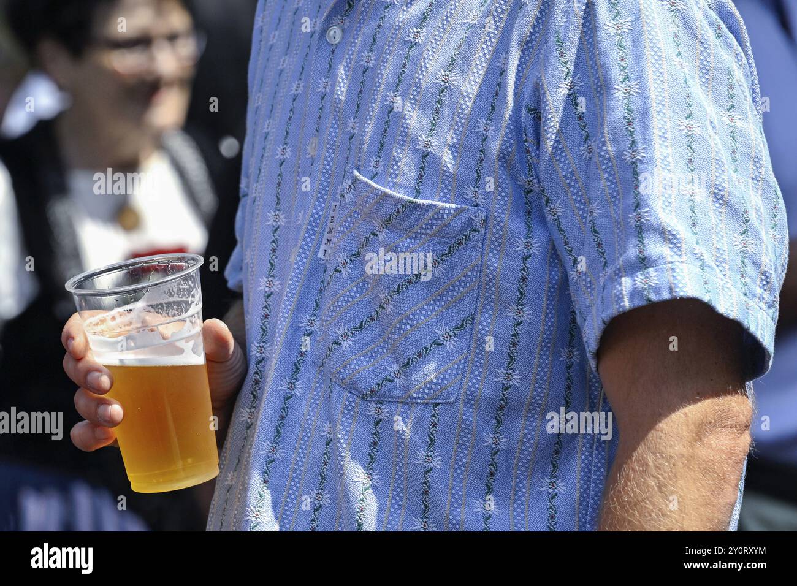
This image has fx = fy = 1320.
Operator: How far back from the lens is the clear plastic cup? Round it.
Robot: 80 cm
Operator: teleop here, will the shirt chest pocket fit between the pads at 5.7 cm open?
Robot: no
Operator: The eyeglasses or the shirt chest pocket, farther from camera?
Robot: the eyeglasses
